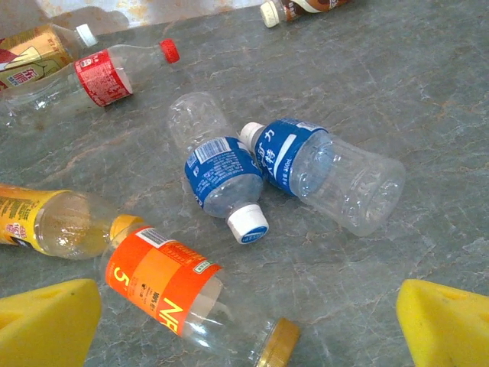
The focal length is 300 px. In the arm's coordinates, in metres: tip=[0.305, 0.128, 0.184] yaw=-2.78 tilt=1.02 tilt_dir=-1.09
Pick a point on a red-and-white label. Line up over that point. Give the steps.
Red-and-white label: pixel (101, 80)
Spot straight below the gripper: (285, 332)
Offset right in the picture ≈ -0.210 m
Offset up in the picture ≈ 0.282 m
Picture right, in the arm's axes = (cos(yaw), sin(yaw)) = (cos(-2.78), sin(-2.78)) = (-0.935, -0.354)
Picture up, in the arm's axes = (-sin(yaw), cos(yaw)) = (0.354, -0.935)
Move = offset right × picture right + offset up × picture up = -0.210 × (-0.935, -0.354) + 0.282 × (0.354, -0.935) = (0.296, -0.189) m
Goal = tip + move = (0.305, 0.128) + (0.296, -0.189) = (0.601, -0.061) m
Length of the move = √(0.296² + (-0.189)²) = 0.351 m
Already lined up (within 0.02 m)? 0.351 ≥ 0.02, so no
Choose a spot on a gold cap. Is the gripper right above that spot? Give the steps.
Gold cap: pixel (277, 352)
Spot straight below the gripper: (285, 332)
Offset right in the picture ≈ -0.006 m
Offset up in the picture ≈ -0.012 m
Picture right, in the arm's axes = (cos(yaw), sin(yaw)) = (cos(-2.78), sin(-2.78)) = (-0.935, -0.354)
Picture up, in the arm's axes = (-sin(yaw), cos(yaw)) = (0.354, -0.935)
Move = offset right × picture right + offset up × picture up = -0.006 × (-0.935, -0.354) + (-0.012) × (0.354, -0.935) = (0.001, 0.013) m
Goal = tip + move = (0.305, 0.128) + (0.001, 0.013) = (0.306, 0.141) m
Length of the move = √(0.001² + 0.013²) = 0.013 m
Lined up (within 0.02 m)? 0.013 < 0.02, so yes
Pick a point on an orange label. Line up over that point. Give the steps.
Orange label: pixel (160, 274)
Spot straight below the gripper: (285, 332)
Offset right in the picture ≈ -0.087 m
Offset up in the picture ≈ 0.037 m
Picture right, in the arm's axes = (cos(yaw), sin(yaw)) = (cos(-2.78), sin(-2.78)) = (-0.935, -0.354)
Picture up, in the arm's axes = (-sin(yaw), cos(yaw)) = (0.354, -0.935)
Move = offset right × picture right + offset up × picture up = -0.087 × (-0.935, -0.354) + 0.037 × (0.354, -0.935) = (0.094, -0.004) m
Goal = tip + move = (0.305, 0.128) + (0.094, -0.004) = (0.399, 0.124) m
Length of the move = √(0.094² + (-0.004)²) = 0.094 m
Already lined up (within 0.02 m)? 0.094 ≥ 0.02, so no
